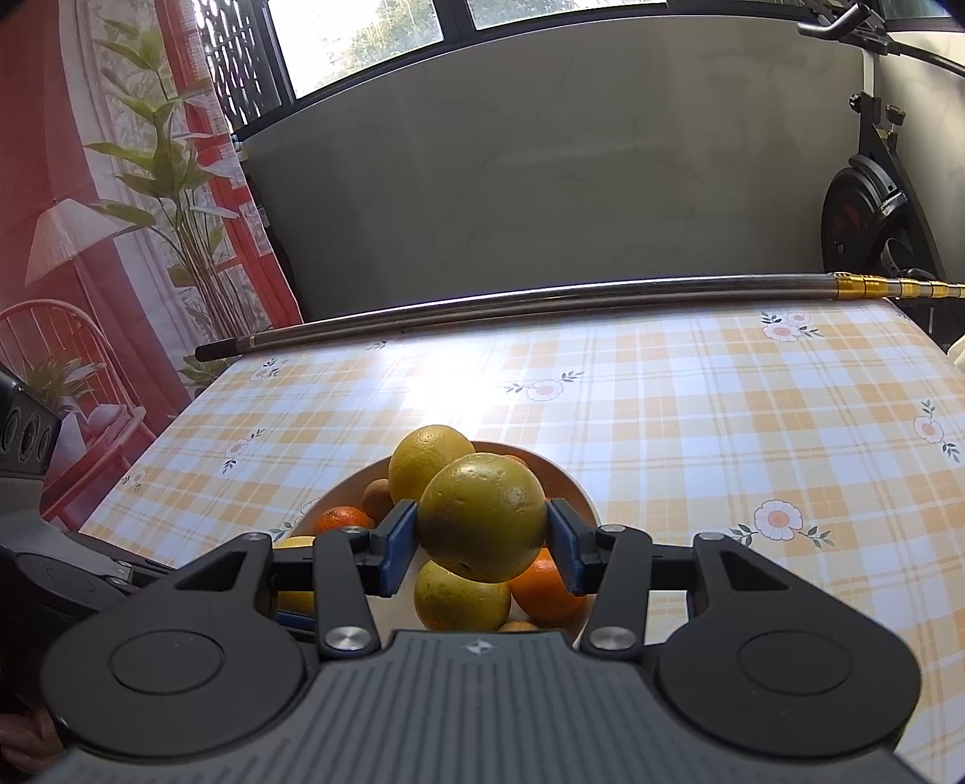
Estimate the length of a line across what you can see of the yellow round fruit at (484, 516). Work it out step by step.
Actual span: about 3.6 cm
Endpoints: (456, 573), (512, 460)
Span in pixels = sqrt((512 - 456)^2 + (573 - 460)^2) = 126 px
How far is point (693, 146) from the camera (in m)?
1.088
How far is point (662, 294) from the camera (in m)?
0.444
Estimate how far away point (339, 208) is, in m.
1.519
